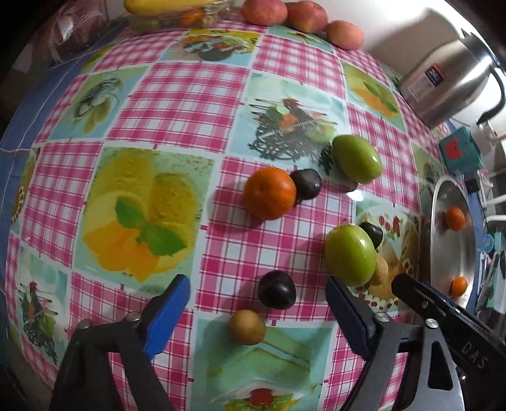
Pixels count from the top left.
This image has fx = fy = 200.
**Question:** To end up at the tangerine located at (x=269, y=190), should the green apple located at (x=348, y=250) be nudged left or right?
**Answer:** Left.

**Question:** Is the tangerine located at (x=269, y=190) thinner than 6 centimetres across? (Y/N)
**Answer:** Y.

